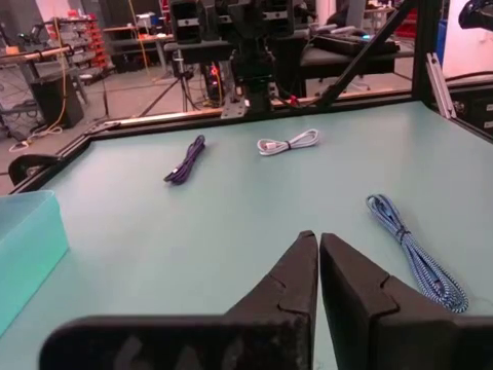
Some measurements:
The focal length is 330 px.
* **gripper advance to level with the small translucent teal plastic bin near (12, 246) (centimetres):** 17.7
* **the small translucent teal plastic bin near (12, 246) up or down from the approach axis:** down
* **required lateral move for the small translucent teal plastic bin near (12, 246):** left
